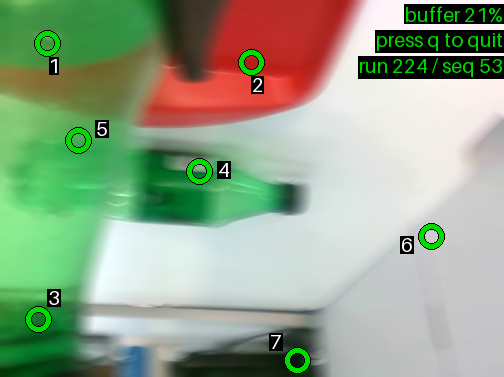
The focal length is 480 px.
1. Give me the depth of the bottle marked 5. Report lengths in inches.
Approx. 3.2 inches
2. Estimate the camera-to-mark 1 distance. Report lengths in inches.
Approx. 3.0 inches
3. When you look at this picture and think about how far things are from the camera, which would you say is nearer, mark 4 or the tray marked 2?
The tray marked 2
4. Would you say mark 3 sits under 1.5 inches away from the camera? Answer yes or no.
No
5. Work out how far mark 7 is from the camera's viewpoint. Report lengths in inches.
Approx. 51.7 inches
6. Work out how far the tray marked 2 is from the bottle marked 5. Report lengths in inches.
Approx. 10.2 inches
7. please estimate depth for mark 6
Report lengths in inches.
Approx. 20.6 inches
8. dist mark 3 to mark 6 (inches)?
Approx. 19.8 inches
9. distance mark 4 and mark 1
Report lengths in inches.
Approx. 12.7 inches
